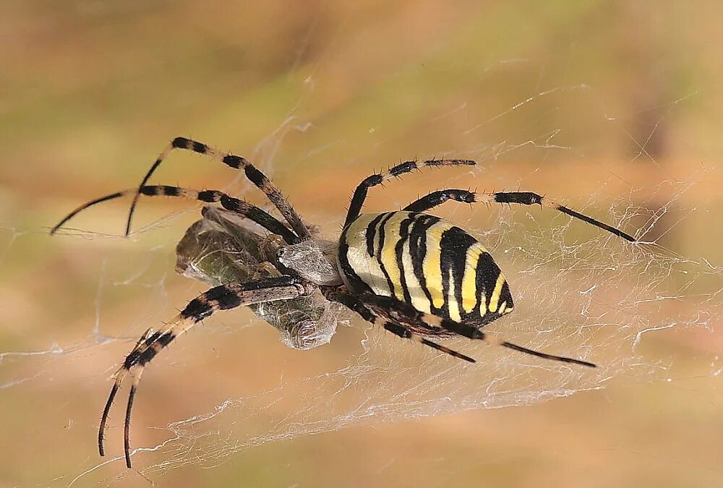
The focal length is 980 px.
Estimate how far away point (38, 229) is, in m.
0.086
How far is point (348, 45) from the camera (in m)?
0.093
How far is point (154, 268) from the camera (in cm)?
9.1
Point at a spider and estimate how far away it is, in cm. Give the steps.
Position in the image: (350, 267)
Edges: (50, 233), (636, 241)
Span in pixels = sqrt((636 - 50)^2 + (241 - 233)^2) = 586 px
True span ≈ 4.1 cm
Distance = focal length * true span / span in pixels = 980 * 4.1 / 586 = 6.9 cm
